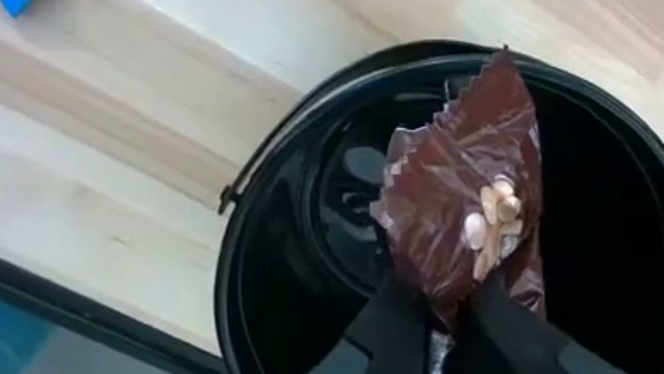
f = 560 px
Between the black bucket at 251,226 and the point at 497,157, which is further from where the shot was taken? Reply in plain English.
Of the point at 497,157 and the black bucket at 251,226, the more remote from the camera is the black bucket at 251,226.
What distance is there between the black bucket at 251,226 and the dark brown candy at 463,193? Reply in plain English.
The vector from the black bucket at 251,226 to the dark brown candy at 463,193 has a length of 0.084 meters.
Depth reading at the dark brown candy at 463,193? Reply in plain English.
Relative to the camera, the dark brown candy at 463,193 sits at a depth of 0.090 meters.
Which is the more distant of the point at 48,313 and the point at 456,0? Reply in plain English.
Between the point at 48,313 and the point at 456,0, the one lying at greater depth is the point at 48,313.
What's the length of the vector from the point at 511,46 to the point at 234,31? Reply in plain English.
In the real scene, the point at 511,46 and the point at 234,31 are separated by 0.126 meters, point to point.
Could you estimate how far the point at 246,251 is from the camera? Reply in plain English.
Looking through the camera, the point at 246,251 is about 0.165 meters away.
How far back from the lens is the point at 511,46? Reply in plain English.
From the lens, the point at 511,46 is about 0.253 meters away.
